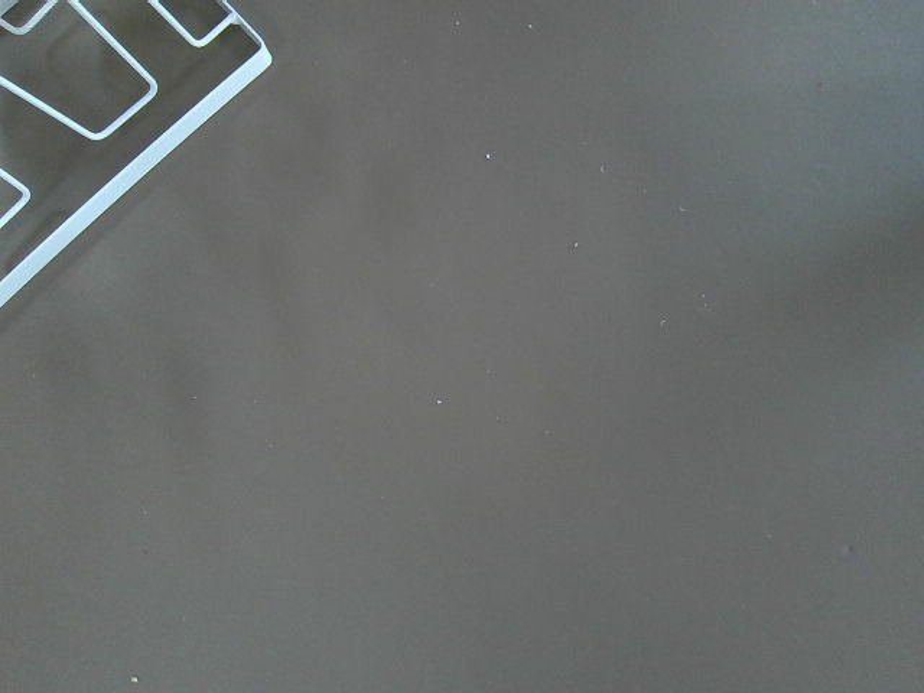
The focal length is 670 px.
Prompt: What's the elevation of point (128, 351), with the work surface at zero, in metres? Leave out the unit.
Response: 0.000

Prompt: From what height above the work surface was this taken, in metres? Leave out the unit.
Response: 0.346

